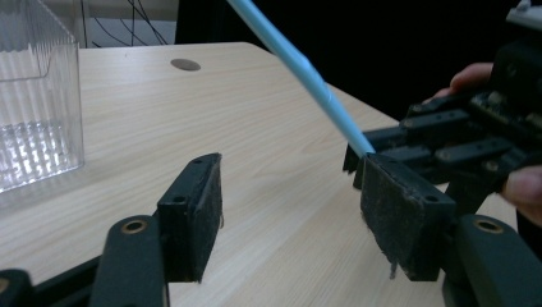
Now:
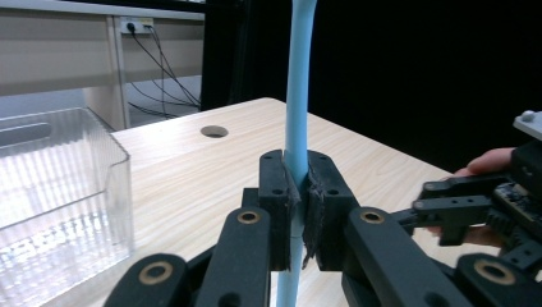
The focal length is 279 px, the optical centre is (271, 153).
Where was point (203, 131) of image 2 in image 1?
[174, 62]
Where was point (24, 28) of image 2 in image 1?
out of view
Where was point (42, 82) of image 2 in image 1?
out of view
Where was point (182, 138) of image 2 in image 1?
[148, 66]
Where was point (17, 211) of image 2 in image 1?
out of view
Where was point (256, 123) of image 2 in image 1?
[231, 63]
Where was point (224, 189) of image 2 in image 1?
[191, 118]
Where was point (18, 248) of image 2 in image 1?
out of view
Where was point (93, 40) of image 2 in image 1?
out of view
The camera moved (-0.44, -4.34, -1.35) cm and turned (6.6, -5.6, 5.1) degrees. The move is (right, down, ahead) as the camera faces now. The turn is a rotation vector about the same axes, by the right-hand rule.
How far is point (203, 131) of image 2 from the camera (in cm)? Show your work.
Match in image 1: (174, 62)
Lens distortion: small
Corrected for the turn = (174, 62) rotated by (-6.6, 5.6, -5.1) degrees = (200, 106)
Shift in y = 106 - 131 = -25 px
Pixels from centre = 106 - 153 = -47 px
Depth = (focal length * move down - pixels from centre * move ahead) / shift = (279 * (-4.34) - (-47) * (-1.35)) / (-25) = (-1210.86 - 63.45) / (-25) = -1274.31 / (-25) = 51.0 cm
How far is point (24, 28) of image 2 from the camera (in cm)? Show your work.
Match in image 1: out of view, so can't triangulate
Depth by eye: about 114.8 cm
